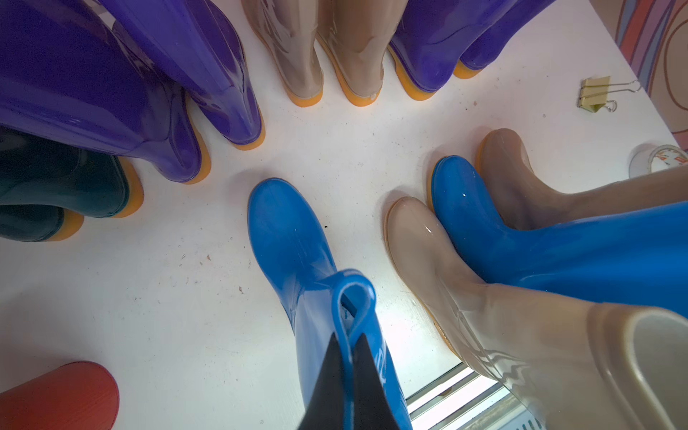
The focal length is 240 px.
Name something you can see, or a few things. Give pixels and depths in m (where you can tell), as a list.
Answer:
- blue boot [287,230]
- white tabletop [156,297]: 0.334 m

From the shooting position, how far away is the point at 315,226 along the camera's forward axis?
325 mm

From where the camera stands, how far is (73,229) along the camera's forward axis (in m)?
0.33

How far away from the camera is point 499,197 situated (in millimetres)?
355

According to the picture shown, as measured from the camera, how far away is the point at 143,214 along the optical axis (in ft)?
1.14

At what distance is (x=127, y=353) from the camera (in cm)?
32.3

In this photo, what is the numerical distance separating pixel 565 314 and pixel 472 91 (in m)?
0.39

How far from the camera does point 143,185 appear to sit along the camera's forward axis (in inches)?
13.85

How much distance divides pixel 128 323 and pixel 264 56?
1.381ft

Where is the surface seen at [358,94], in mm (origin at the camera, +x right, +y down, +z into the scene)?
(20, -167, 366)

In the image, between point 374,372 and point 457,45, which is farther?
point 457,45

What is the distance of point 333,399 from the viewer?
6.3 centimetres

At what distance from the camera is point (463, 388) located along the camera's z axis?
1.146 feet

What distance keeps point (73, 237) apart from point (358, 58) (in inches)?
17.78

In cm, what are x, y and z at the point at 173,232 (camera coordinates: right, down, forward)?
(-24.8, 2.8, 34.7)

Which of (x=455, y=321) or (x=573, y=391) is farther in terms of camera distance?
(x=455, y=321)

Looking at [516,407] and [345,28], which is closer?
[345,28]

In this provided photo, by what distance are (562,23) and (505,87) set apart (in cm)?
18.2
